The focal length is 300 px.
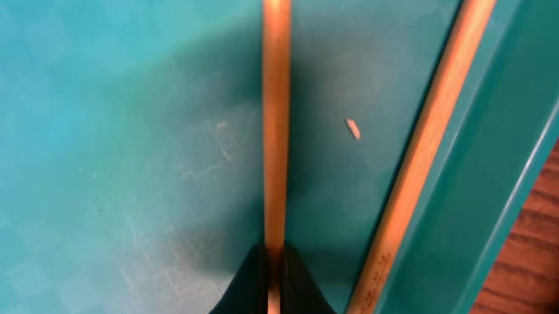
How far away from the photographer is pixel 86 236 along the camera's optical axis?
3.85 inches

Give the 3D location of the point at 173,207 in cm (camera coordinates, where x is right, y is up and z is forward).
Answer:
(-3.5, -1.6, 9.5)

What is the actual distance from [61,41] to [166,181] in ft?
0.173

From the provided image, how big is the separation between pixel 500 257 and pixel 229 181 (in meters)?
0.093

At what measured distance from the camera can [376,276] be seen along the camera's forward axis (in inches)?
3.73

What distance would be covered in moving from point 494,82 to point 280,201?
0.236ft

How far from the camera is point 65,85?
89mm

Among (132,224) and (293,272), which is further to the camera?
(132,224)

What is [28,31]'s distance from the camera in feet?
0.283

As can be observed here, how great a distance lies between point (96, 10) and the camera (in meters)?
0.085

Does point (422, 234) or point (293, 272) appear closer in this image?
point (293, 272)

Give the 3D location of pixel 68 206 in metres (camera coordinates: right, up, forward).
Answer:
(-0.070, -0.016, 0.096)

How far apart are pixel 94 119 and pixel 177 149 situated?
0.092 ft

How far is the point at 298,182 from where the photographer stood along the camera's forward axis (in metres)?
0.093

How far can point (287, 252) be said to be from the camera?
0.087m

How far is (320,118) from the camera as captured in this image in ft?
0.294

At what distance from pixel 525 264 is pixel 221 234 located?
102 mm

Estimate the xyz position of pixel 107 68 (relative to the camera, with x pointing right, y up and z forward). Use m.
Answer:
(-0.053, 0.027, 0.088)

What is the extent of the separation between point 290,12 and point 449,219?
78 mm

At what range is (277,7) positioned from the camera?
8.2 cm
